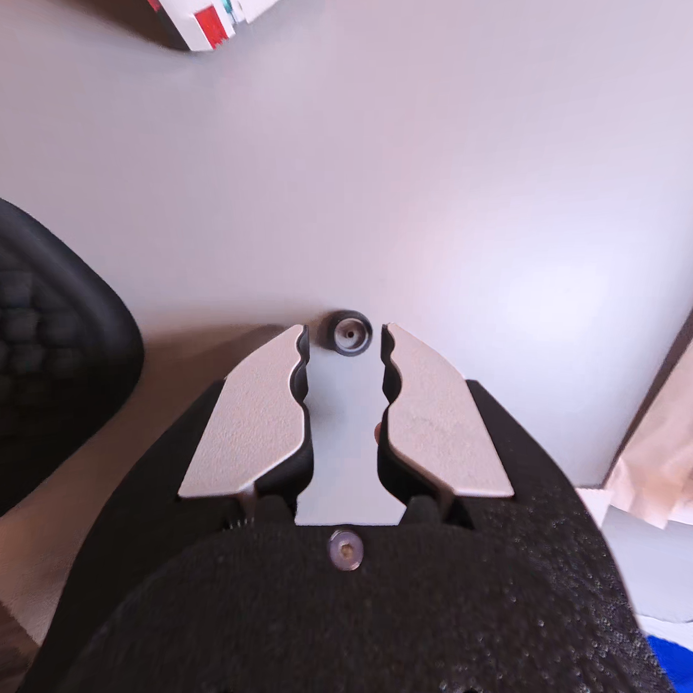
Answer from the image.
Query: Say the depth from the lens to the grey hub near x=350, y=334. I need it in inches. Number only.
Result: 6.1
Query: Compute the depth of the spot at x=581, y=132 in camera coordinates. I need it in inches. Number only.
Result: 5.8
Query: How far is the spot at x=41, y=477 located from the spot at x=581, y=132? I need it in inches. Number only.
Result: 13.1
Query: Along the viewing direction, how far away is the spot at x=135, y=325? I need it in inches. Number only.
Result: 5.9
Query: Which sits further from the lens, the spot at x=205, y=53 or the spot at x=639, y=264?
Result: spot at x=639, y=264
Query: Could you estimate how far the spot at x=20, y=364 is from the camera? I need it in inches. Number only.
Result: 5.2
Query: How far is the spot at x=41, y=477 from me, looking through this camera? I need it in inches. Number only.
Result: 6.1
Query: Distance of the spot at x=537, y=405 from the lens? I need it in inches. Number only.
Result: 7.2
